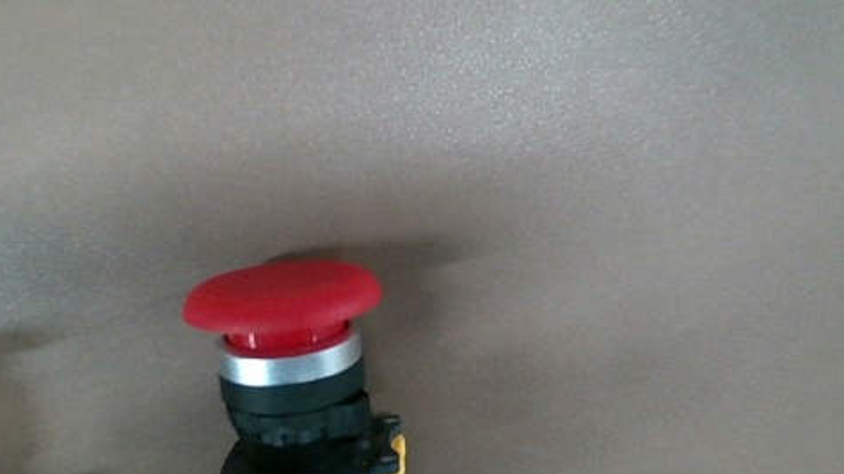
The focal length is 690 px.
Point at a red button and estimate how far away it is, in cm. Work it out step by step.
Location: (285, 309)
Opposite edges: (183, 308), (370, 308)
Size in pixels = 370 − 183 = 187 px
Real size ≈ 3.6 cm
Depth = focal length × real size ÷ size in pixels = 690 × 3.6 ÷ 187 = 13.3 cm
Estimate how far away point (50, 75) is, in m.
0.15
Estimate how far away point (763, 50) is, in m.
0.15
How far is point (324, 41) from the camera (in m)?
0.15
